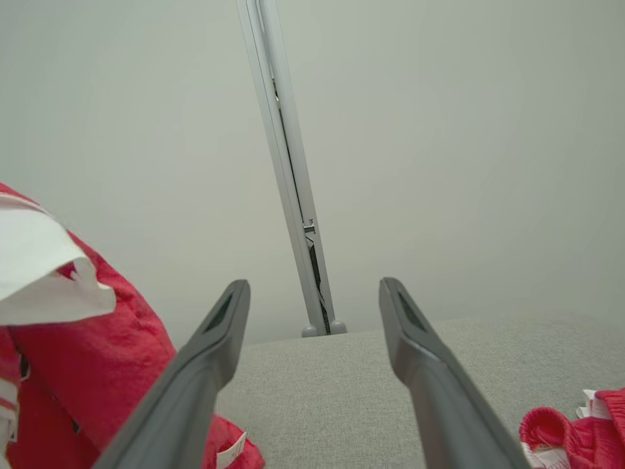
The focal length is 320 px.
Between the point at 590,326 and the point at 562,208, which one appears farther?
the point at 562,208

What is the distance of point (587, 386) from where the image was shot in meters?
0.30

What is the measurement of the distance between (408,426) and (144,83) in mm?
751

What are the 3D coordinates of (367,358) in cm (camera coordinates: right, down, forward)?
(6.9, 15.6, 40.5)

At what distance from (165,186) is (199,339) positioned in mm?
707

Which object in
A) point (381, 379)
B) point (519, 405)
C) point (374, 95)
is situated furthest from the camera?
point (374, 95)

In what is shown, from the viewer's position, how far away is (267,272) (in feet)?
2.43

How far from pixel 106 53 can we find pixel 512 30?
0.80m

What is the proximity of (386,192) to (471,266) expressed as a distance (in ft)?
0.82

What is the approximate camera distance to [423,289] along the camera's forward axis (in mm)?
728

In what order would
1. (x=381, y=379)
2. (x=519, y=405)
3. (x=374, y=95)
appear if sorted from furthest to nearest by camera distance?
1. (x=374, y=95)
2. (x=381, y=379)
3. (x=519, y=405)

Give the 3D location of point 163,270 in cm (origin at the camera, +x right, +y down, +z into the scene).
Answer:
(-35.4, 8.6, 75.6)

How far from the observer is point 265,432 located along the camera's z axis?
30.9 cm

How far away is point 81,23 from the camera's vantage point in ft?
2.07

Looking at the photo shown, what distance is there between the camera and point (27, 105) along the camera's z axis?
0.68 meters

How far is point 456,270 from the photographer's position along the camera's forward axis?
71.0 centimetres

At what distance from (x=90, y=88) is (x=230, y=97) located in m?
0.30

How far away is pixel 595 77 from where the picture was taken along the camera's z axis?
0.59m

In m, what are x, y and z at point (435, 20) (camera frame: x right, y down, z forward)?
(0.230, -0.399, 0.590)

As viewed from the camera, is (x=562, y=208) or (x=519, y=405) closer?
(x=519, y=405)

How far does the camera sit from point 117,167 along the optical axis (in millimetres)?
704

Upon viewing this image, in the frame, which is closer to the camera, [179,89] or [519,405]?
[519,405]

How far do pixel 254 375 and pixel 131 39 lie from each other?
685 mm
